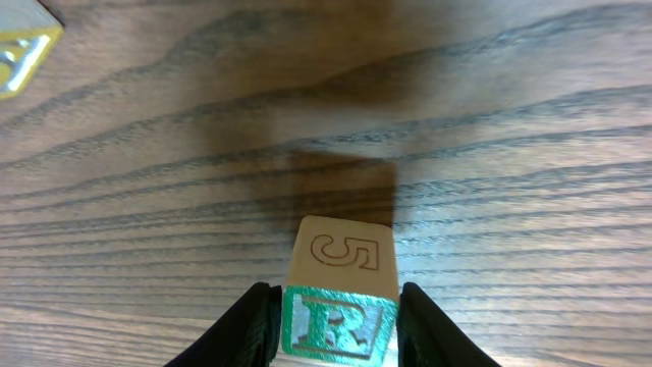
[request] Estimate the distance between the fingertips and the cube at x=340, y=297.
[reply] 0.014 meters.
